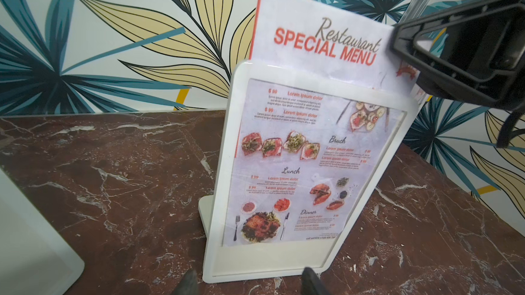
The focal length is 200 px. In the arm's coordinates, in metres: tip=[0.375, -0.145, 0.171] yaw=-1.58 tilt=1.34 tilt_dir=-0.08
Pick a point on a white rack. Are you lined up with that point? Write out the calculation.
White rack: at (269, 256)
Where the gripper would land if lowered vertically: below the image
Offset right in the image ≈ 0.057 m
Offset up in the image ≈ 0.071 m
Image right, in the arm's axes = (cos(yaw), sin(yaw)) = (cos(-1.58), sin(-1.58)) = (-0.009, -1.000)
Image up, in the arm's axes = (-sin(yaw), cos(yaw)) = (1.000, -0.009)
Move = offset right × image right + offset up × image up = 0.057 × (-0.009, -1.000) + 0.071 × (1.000, -0.009) = (0.070, -0.058) m
New position = tip + move = (0.375, -0.145) + (0.070, -0.058) = (0.445, -0.203) m
Distance to move = √(0.070² + (-0.058)²) = 0.091 m
Lined up (within 0.02 m)? 0.091 ≥ 0.02, so no
